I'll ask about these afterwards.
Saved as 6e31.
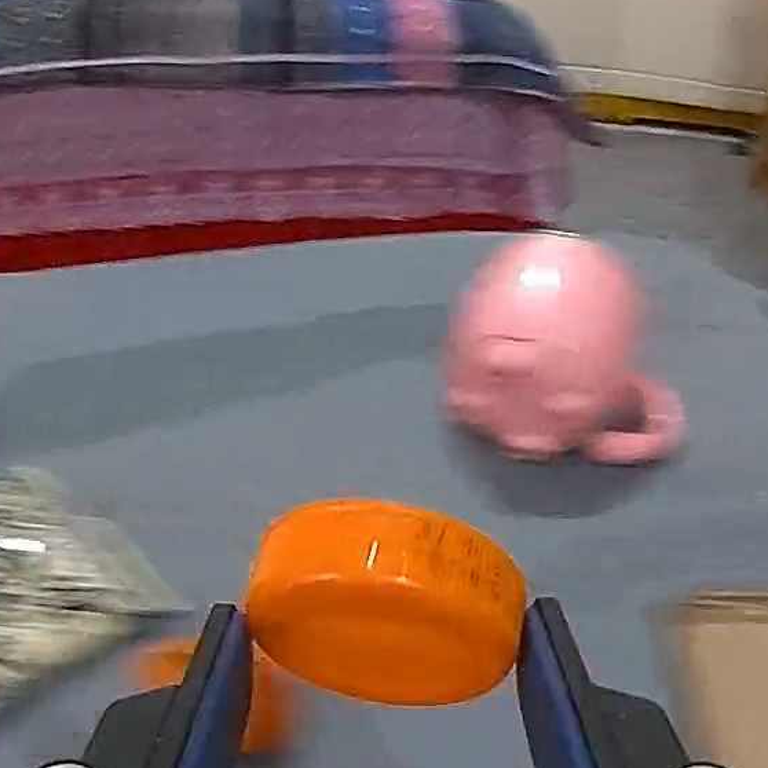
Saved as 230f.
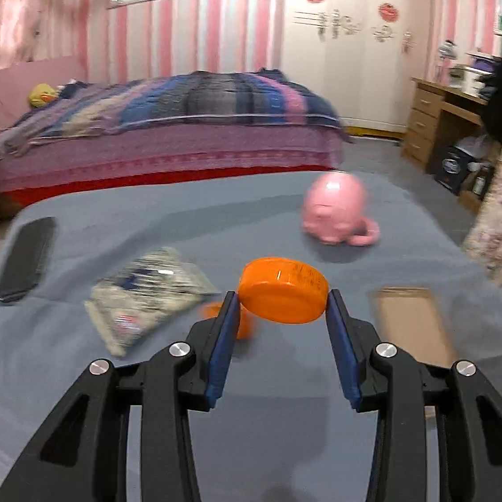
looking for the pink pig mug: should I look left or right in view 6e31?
right
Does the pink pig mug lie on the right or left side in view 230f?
right
